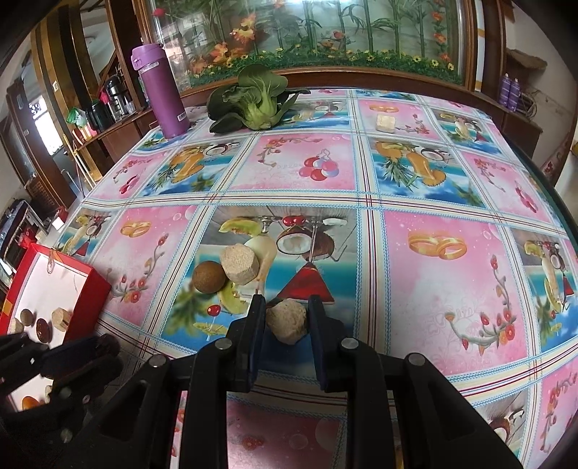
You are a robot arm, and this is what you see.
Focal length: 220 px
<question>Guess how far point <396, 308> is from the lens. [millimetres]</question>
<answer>119mm</answer>
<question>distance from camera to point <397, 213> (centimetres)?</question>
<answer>16.4cm</answer>
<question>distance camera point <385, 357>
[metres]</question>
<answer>0.073m</answer>
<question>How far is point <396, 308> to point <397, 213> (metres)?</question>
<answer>0.082m</answer>
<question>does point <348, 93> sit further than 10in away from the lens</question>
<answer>yes</answer>
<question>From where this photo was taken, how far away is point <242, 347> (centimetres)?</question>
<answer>7.8cm</answer>
